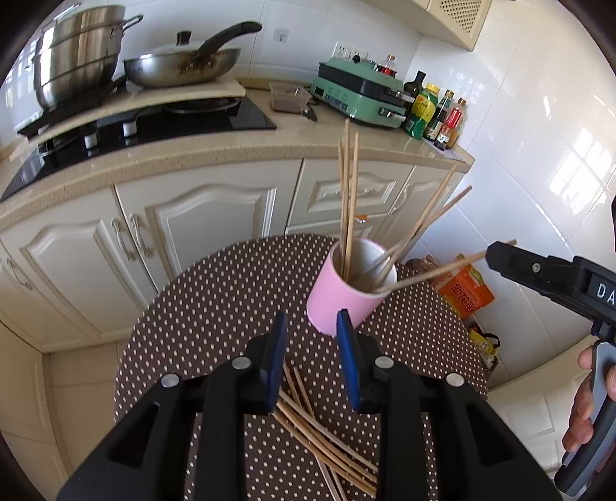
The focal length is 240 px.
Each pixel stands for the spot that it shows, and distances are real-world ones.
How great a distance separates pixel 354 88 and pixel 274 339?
2.376 feet

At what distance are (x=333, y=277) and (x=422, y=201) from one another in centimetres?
80.6

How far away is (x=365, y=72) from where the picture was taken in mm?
524

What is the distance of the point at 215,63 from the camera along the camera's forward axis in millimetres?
350

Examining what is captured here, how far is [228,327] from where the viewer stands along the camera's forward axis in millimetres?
273

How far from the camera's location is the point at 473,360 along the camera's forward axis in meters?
0.319

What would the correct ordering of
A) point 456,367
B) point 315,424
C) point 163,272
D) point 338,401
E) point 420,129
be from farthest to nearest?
point 420,129, point 163,272, point 456,367, point 338,401, point 315,424

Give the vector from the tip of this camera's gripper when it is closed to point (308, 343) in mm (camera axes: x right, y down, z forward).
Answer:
(-1, 74, 157)

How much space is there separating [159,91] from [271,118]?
28.6 centimetres

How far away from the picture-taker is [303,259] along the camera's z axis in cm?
37.1

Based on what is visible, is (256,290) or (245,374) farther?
(256,290)

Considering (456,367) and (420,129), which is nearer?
(456,367)

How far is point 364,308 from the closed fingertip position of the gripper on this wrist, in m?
0.127

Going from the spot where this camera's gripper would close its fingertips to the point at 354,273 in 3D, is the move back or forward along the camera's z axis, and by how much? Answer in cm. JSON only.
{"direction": "forward", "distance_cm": 15.0}

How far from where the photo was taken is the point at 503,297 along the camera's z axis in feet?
2.552

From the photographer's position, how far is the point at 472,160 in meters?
0.780

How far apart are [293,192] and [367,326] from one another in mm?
366

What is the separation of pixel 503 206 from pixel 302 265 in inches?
35.68

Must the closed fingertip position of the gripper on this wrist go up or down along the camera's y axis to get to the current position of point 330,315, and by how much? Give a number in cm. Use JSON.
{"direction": "down", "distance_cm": 3.3}

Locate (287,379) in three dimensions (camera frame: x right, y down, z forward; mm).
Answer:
(-25, 140, 248)

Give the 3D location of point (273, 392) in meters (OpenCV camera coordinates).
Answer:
(-0.012, 0.047, 0.073)

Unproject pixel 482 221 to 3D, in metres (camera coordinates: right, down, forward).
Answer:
(0.751, -0.156, 0.823)

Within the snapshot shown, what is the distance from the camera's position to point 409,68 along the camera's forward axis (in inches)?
34.15

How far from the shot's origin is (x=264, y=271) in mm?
338

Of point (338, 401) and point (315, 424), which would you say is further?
point (338, 401)

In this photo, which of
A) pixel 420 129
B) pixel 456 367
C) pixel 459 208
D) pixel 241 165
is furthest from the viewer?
pixel 459 208

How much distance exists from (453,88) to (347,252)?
1.084 meters
